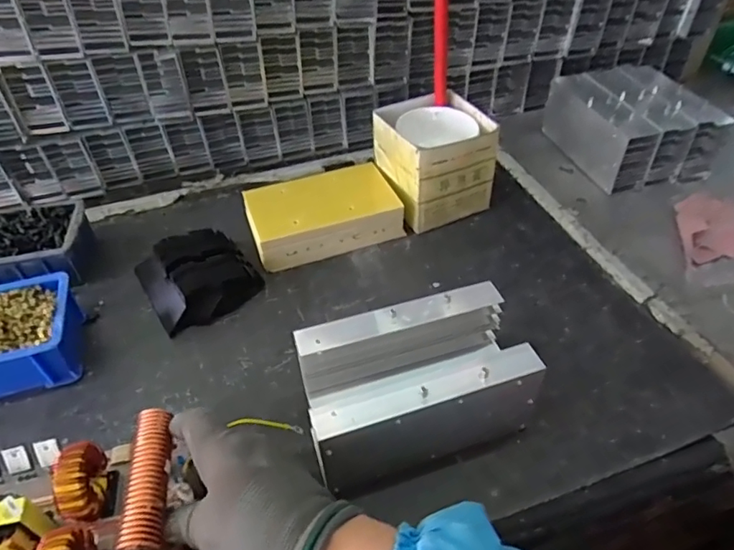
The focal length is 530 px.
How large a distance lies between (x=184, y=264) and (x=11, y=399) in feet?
0.636

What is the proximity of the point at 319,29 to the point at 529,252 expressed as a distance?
1.283 feet

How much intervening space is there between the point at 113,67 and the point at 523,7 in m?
0.566

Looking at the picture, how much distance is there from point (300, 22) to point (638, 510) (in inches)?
25.05

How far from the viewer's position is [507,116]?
2.885ft

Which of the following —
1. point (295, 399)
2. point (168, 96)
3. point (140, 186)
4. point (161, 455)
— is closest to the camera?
point (161, 455)

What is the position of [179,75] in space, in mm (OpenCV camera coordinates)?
(-232, -247, 651)

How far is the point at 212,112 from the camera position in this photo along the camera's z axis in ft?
2.306

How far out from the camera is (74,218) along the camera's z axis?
1.899 feet

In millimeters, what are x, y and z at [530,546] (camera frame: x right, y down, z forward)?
(116, 192, 372)

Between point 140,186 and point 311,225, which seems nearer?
point 311,225

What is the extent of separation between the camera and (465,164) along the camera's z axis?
0.599 m

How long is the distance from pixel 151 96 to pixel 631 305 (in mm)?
618

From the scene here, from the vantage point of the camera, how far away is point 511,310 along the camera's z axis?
21.05 inches

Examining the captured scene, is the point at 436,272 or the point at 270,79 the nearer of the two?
the point at 436,272

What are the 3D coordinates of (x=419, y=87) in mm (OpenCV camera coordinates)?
(79, -283, 789)

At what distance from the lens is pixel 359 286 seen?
0.567 m

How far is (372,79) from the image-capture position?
742mm

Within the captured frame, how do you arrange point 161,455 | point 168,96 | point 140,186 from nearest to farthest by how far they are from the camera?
point 161,455 → point 168,96 → point 140,186

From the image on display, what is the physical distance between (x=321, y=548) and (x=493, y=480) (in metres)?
0.167

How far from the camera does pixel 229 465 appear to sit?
1.047 ft

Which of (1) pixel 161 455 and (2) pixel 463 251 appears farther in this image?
(2) pixel 463 251

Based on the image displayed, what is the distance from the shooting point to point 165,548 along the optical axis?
13.82 inches
